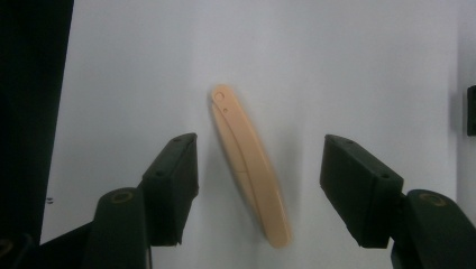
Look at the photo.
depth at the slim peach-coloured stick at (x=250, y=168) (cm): 11.3
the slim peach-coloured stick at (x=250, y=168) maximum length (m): 0.082
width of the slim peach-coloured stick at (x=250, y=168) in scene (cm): 1.8
